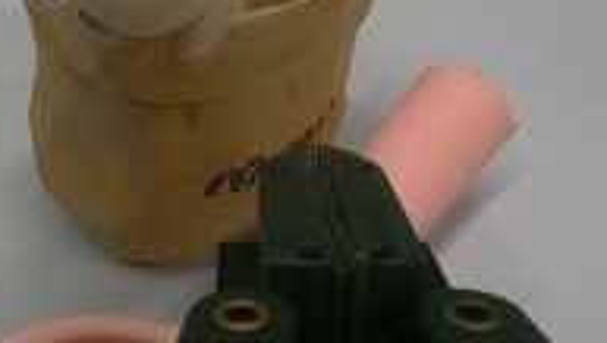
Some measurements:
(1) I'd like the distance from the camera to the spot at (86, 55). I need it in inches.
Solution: 5.0 inches
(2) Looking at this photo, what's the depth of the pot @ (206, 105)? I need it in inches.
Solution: 5.4 inches
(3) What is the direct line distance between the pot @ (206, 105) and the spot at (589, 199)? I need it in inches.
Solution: 5.3 inches
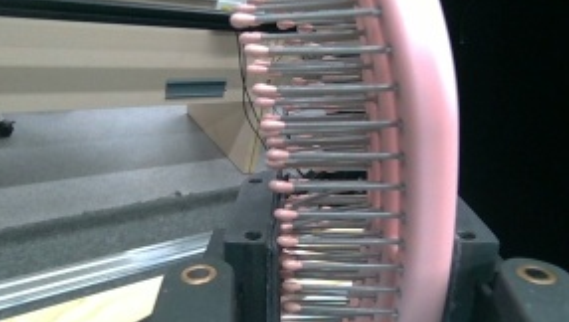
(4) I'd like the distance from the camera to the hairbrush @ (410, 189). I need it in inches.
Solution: 2.8 inches
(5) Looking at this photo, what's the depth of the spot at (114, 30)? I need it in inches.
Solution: 48.6 inches
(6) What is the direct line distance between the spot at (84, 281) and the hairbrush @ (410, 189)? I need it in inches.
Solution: 50.0 inches
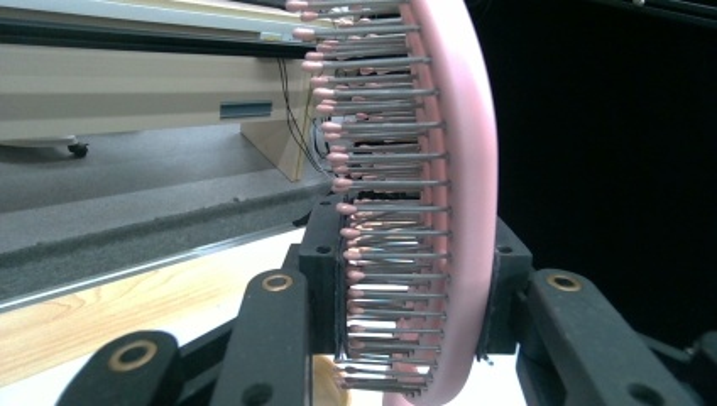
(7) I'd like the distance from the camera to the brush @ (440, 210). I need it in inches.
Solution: 3.0 inches
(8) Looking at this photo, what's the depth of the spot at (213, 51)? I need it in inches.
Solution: 36.3 inches
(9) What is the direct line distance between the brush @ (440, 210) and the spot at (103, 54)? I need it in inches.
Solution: 52.4 inches
